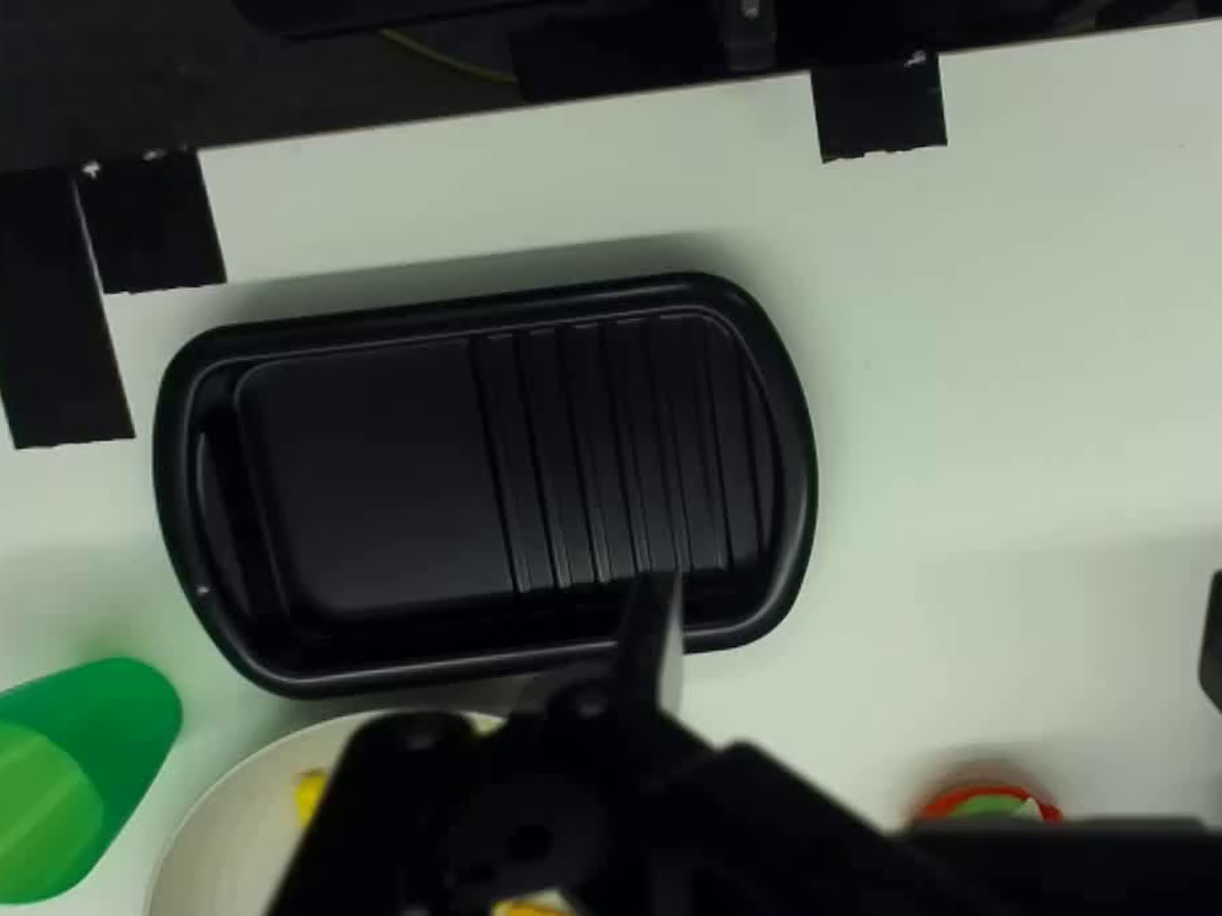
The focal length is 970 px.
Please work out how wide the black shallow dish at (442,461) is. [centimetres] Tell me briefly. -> 15.1 cm, roughly.
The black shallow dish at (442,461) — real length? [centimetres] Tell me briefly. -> around 25.6 cm
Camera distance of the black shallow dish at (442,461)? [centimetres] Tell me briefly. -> 40.6 cm.
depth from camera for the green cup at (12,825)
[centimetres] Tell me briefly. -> That's 38.9 cm.
